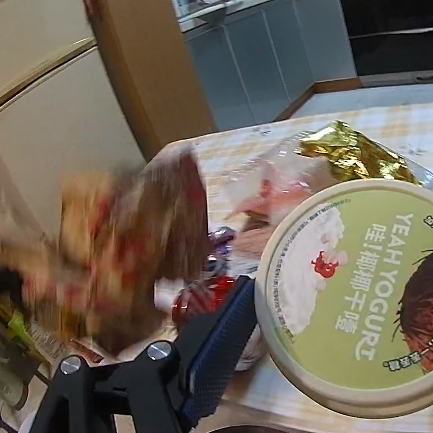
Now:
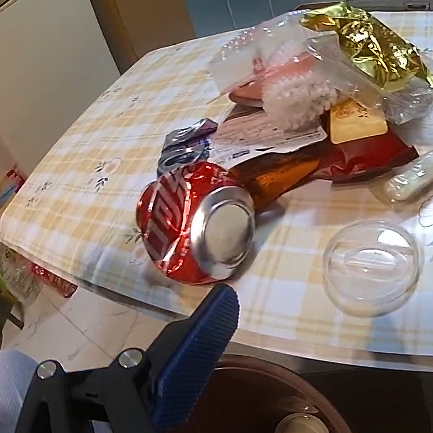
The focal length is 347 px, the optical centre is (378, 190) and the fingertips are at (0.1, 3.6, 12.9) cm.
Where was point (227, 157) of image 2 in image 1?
[243, 271]
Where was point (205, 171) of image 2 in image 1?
[225, 284]
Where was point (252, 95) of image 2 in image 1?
[261, 211]
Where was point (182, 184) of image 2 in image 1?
[207, 293]
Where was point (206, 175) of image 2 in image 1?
[226, 286]
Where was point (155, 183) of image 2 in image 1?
[185, 291]
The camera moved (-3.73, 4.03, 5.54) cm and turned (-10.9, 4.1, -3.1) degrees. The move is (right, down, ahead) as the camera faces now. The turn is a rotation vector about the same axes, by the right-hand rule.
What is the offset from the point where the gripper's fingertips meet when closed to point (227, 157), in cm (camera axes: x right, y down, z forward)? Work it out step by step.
Same point in image 1: (243, 271)
Lens distortion: too large to triangulate
Estimated depth ≈ 26.8 cm
Right of the camera ≈ -12.5 cm
Down from the camera ≈ -2.7 cm
Offset = (right, down, depth) - fingertips = (-12.5, -2.7, 26.8) - (0.1, 3.6, 12.9) = (-12.6, -6.3, 13.9) cm
Would closing now pinch that exact spot? no
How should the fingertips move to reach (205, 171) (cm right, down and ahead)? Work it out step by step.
Same point in image 1: (225, 284)
Lens distortion: too large to triangulate
Estimated depth ≈ 25.4 cm
Right of the camera ≈ -14.0 cm
Down from the camera ≈ -1.5 cm
Offset = (right, down, depth) - fingertips = (-14.0, -1.5, 25.4) - (0.1, 3.6, 12.9) = (-14.1, -5.1, 12.5) cm
Would closing now pinch that exact spot? no
